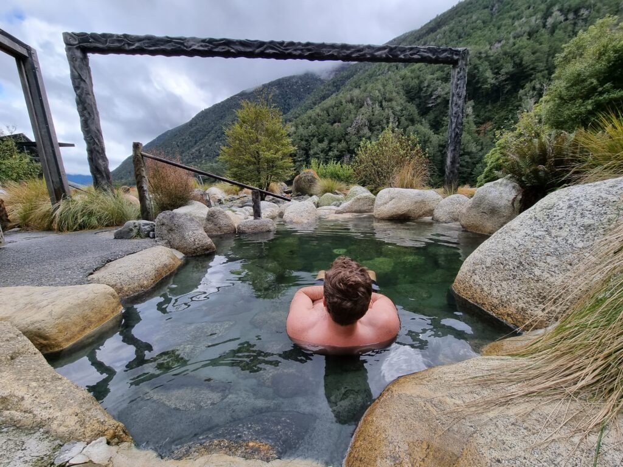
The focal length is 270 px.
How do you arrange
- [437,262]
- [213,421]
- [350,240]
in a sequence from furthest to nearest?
[350,240] → [437,262] → [213,421]

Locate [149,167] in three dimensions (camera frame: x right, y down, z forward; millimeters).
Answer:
(-5016, -2050, 8453)

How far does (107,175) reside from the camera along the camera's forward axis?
6719mm

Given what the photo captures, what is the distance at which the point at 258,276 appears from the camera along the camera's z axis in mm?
3727

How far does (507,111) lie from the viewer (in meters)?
36.6

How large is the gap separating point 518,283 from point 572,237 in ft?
1.75

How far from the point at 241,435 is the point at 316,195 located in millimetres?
12759

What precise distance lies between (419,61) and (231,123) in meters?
15.9

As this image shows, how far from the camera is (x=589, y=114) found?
682 centimetres

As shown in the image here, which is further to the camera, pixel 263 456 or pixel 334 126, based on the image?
pixel 334 126

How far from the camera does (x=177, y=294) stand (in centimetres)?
317

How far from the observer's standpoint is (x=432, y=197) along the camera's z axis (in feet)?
26.5

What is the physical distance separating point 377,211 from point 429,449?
7.62 metres

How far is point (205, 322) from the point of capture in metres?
2.55

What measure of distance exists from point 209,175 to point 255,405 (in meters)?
5.30

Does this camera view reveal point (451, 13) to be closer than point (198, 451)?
No

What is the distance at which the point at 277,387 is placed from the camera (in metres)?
1.75

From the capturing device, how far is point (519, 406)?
106 centimetres

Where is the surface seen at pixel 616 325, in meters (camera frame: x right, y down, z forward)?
(1.17, 0.35, 1.04)

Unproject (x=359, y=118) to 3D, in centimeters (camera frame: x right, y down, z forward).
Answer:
(562, -1332, 3161)

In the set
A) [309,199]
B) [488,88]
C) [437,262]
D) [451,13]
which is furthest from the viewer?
[451,13]

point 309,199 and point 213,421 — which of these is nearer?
point 213,421

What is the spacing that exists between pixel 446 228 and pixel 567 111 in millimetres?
4840
